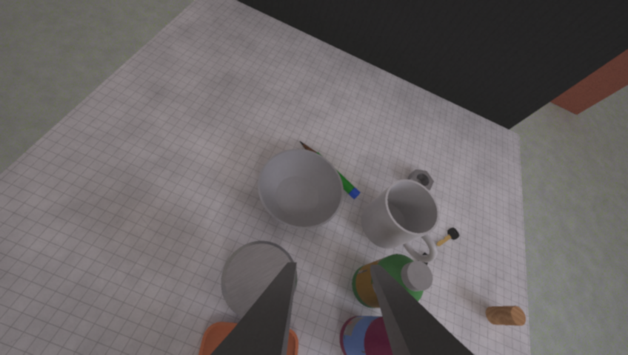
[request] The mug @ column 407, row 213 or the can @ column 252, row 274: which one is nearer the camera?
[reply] The can.
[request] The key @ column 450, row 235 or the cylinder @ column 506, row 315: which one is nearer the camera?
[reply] The cylinder.
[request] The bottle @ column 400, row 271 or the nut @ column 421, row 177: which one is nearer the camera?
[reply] The bottle.
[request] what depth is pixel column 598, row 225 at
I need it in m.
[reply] 1.554 metres.
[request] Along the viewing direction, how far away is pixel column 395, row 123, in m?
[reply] 0.558 metres.
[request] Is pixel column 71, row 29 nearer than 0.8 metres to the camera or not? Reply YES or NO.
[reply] NO.
